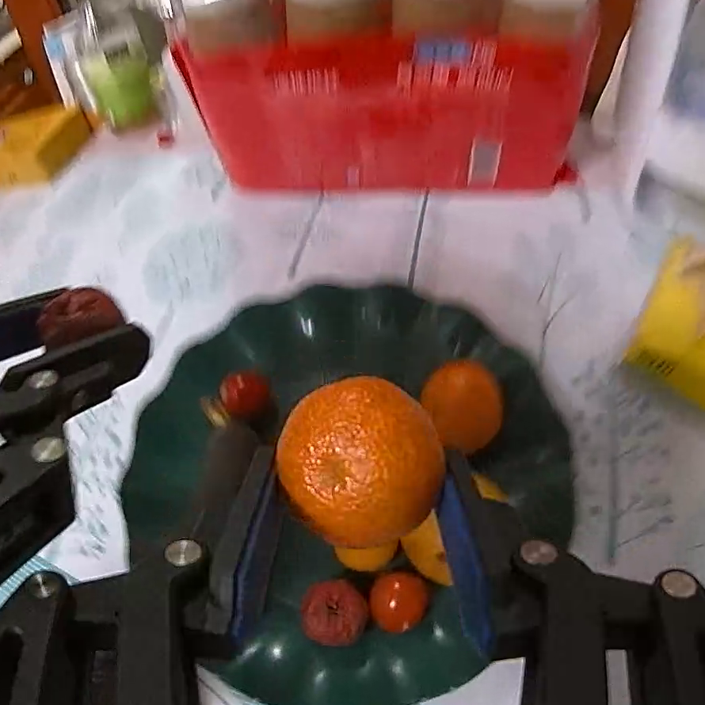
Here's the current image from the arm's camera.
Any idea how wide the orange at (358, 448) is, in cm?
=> ~3.7 cm
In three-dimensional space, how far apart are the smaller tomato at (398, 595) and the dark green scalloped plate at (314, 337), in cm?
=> ~15.8 cm
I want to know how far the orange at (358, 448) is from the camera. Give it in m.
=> ~0.102 m
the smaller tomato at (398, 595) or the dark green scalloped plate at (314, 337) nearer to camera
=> The smaller tomato
